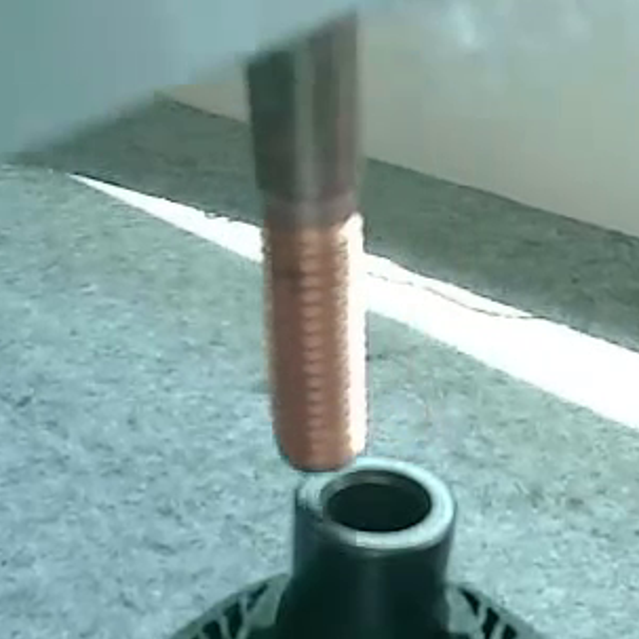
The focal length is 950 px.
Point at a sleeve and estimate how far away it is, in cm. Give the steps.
Pixel: (370, 602)
Edges: (284, 602), (449, 628)
Size in the image = √((449 - 284)² + (628 - 602)²) = 167 px
Actual size ≈ 2.0 cm
Depth = focal length × actual size / size in the image = 950 × 2.0 / 167 = 11.4 cm
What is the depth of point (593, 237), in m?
0.511
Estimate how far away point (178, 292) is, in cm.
45.3
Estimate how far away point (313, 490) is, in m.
0.113
